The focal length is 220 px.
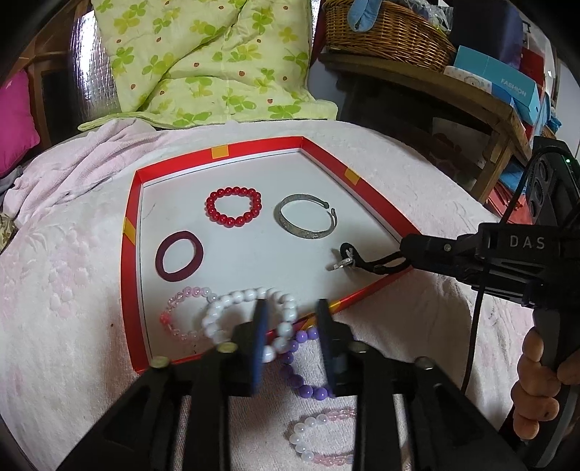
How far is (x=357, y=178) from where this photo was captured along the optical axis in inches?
10.24

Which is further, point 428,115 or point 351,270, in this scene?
point 428,115

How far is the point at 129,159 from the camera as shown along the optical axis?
13.47 inches

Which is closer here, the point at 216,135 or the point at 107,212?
the point at 107,212

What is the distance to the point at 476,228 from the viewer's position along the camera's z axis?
11.42 inches

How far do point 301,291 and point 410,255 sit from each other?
0.292 feet

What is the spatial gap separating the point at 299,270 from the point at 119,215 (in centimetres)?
23.8

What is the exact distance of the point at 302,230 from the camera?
0.209 metres

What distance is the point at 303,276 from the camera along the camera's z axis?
0.184 metres

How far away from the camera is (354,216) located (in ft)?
0.802

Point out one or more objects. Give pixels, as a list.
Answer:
- pink bedspread [54, 326]
- purple bead bracelet [300, 369]
- pale pink-and-white bead bracelet [319, 440]

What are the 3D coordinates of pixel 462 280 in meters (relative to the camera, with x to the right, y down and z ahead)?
(0.130, 0.024, 0.129)

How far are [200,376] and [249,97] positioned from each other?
0.743 m

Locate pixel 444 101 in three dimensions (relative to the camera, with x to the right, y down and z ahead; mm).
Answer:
(410, -390, 383)

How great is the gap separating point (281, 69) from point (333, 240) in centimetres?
74.6

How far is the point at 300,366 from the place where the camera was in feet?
0.448

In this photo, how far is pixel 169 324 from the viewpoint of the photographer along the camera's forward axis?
14.2cm

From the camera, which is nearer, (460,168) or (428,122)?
(460,168)
